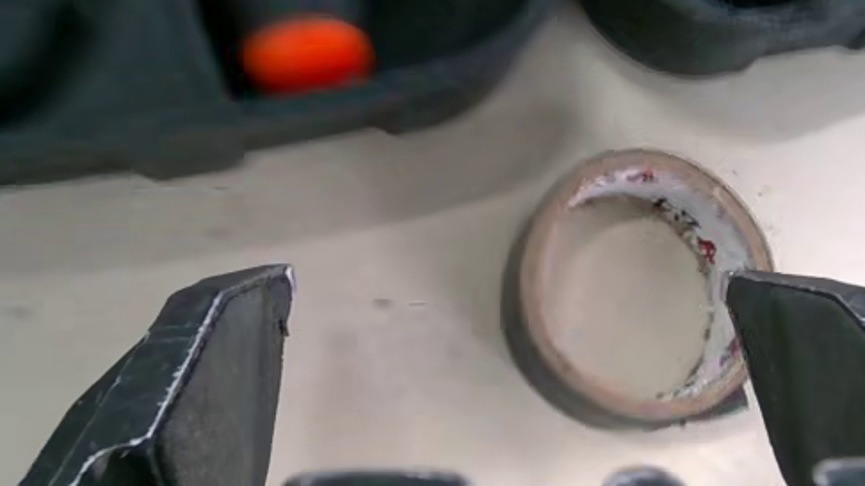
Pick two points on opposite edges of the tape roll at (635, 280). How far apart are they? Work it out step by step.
Physical span ≈ 5.6 cm
Endpoints: (602, 426), (665, 153)
Apparent span = √((665 − 602)² + (426 − 153)²) = 280 px
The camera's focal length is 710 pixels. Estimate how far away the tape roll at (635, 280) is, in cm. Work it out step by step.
Depth = focal length × physical span / apparent span = 710 × 5.6 / 280 = 14.2 cm
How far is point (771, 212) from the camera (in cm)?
15.3
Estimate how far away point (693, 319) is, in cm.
13.8
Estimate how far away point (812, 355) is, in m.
0.086
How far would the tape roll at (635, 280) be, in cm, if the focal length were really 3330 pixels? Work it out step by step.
Depth = focal length × physical span / apparent span = 3330 × 5.6 / 280 = 66.6 cm
